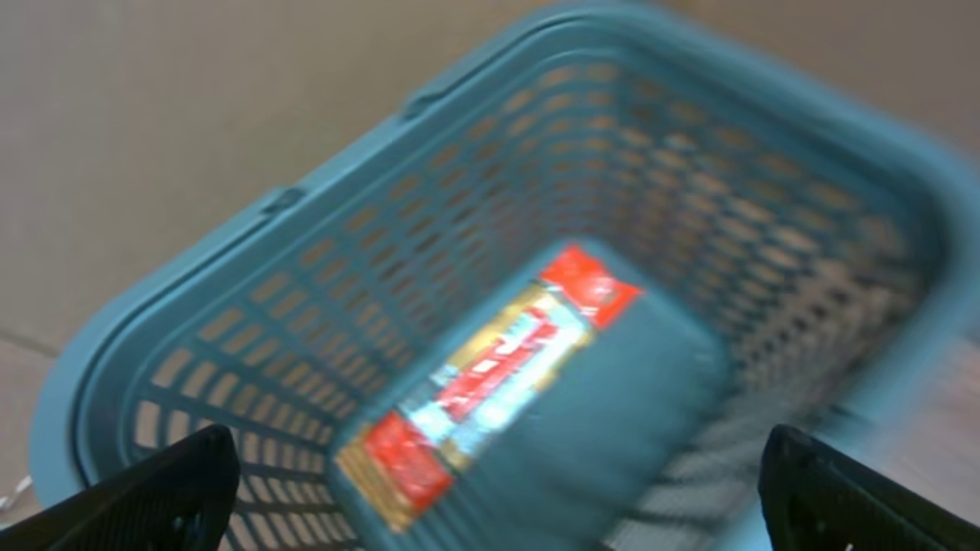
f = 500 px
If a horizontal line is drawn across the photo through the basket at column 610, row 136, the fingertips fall below it.
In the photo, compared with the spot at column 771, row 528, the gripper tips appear higher.
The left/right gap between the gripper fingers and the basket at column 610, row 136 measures 9.7 cm right.
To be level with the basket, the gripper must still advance 34.5 cm.
